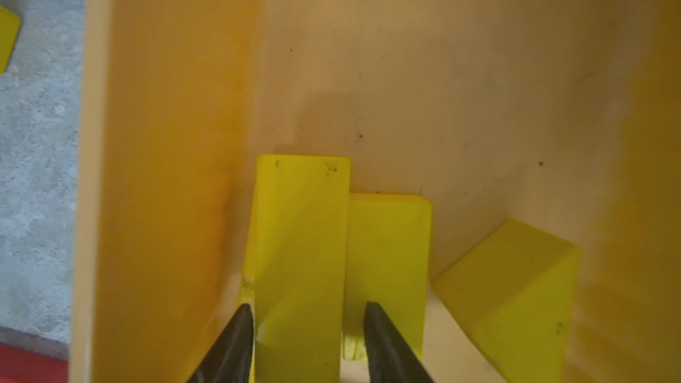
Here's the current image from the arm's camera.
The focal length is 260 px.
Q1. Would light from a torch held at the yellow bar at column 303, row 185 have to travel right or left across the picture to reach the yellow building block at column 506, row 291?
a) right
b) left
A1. a)

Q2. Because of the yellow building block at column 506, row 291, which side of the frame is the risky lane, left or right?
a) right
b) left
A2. a)

